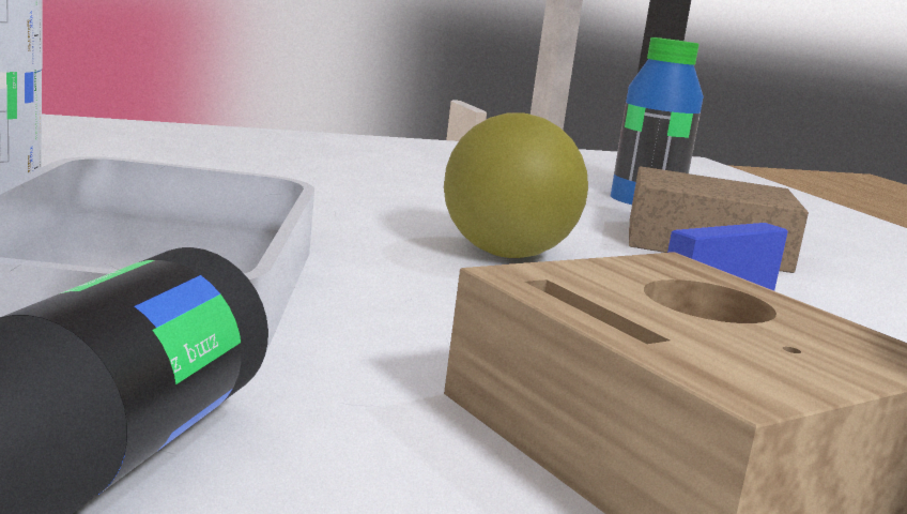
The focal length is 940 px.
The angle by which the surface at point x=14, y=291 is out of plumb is 0°.
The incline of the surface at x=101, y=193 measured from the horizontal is 90°.
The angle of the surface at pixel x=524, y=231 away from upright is 26°.
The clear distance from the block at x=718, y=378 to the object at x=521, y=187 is 3.7 in.
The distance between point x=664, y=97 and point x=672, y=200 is 4.7 in.
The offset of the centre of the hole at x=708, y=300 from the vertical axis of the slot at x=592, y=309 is 1.7 in.
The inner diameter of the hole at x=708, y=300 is 1.5 in.
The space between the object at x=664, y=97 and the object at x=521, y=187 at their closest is 5.8 in.
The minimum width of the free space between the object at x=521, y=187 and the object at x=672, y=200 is 1.8 in.
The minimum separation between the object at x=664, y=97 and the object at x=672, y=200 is 1.9 in.
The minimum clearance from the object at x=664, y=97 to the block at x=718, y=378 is 10.8 in.
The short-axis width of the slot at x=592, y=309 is 0.3 in.
